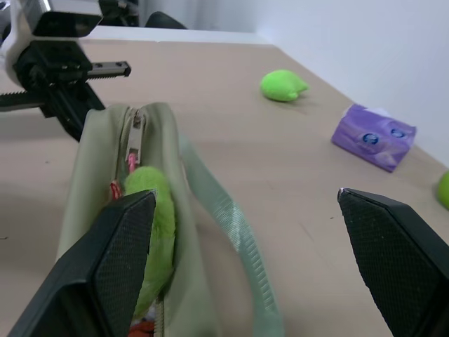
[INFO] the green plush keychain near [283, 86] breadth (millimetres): 78
